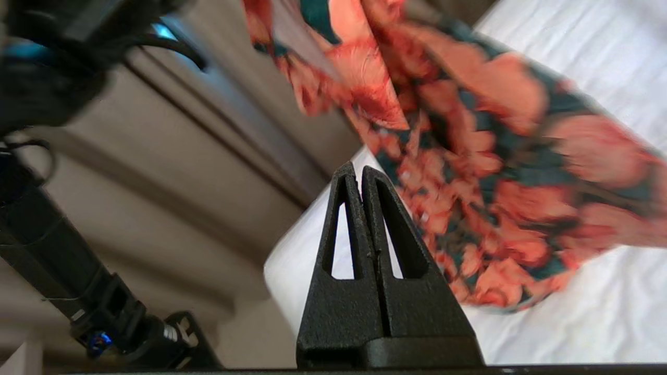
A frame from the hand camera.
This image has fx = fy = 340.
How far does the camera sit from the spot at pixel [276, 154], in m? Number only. 1.60
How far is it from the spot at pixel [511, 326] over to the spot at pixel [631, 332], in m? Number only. 0.17
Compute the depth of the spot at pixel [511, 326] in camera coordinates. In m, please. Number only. 0.62
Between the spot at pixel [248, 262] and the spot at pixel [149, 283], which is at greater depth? spot at pixel [248, 262]
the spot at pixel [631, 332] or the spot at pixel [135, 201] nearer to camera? spot at pixel [631, 332]
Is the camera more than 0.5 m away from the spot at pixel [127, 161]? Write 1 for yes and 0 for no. 1
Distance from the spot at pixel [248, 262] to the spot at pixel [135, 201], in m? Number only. 0.64
